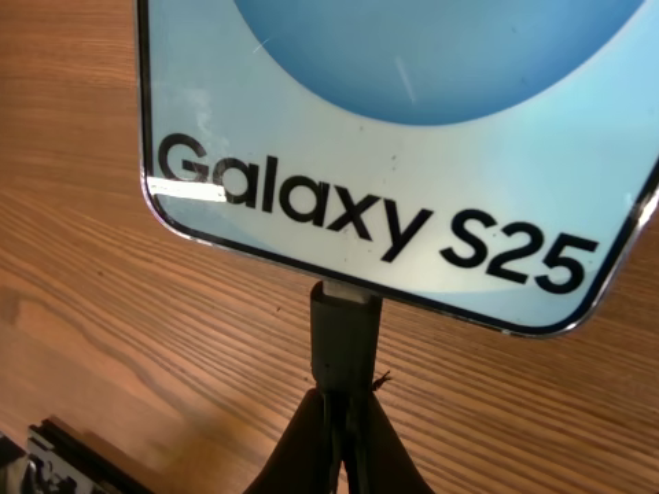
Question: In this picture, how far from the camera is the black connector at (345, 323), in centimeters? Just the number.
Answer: 7.9

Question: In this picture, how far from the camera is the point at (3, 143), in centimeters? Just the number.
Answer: 48.1

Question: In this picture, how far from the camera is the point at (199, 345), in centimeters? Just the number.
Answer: 36.5

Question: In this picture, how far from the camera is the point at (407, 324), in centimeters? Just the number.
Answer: 27.7

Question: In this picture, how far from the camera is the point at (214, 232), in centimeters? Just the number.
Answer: 7.1

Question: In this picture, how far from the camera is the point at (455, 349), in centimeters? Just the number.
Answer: 26.3

